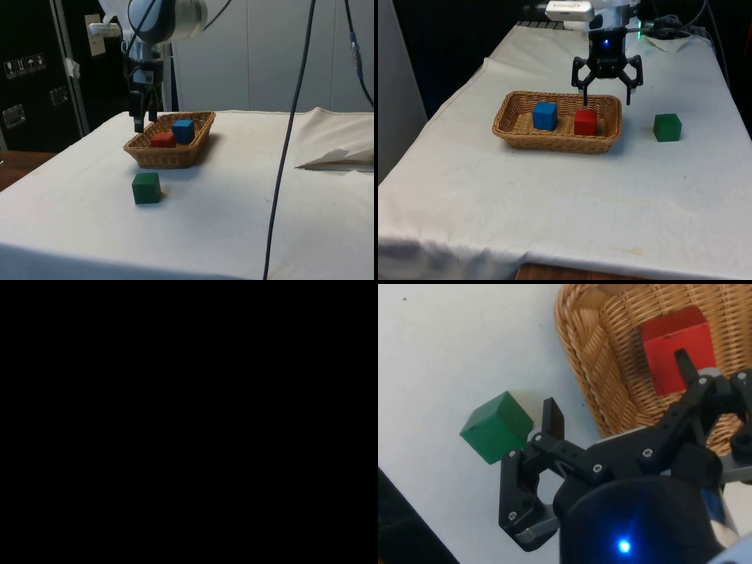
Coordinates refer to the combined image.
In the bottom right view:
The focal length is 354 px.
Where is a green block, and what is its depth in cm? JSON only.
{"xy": [494, 433], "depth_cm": 35.7}
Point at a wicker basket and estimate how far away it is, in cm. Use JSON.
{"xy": [603, 371], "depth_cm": 31.8}
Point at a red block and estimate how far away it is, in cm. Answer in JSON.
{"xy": [676, 342], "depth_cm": 26.3}
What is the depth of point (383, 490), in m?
1.46
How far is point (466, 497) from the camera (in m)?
0.49
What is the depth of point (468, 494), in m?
0.48
